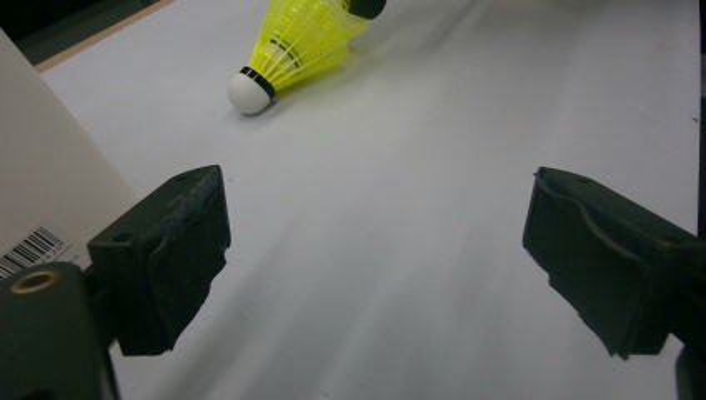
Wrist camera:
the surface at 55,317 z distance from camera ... 2.1 in
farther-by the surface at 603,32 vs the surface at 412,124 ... 1.6 in
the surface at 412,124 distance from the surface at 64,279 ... 7.1 in
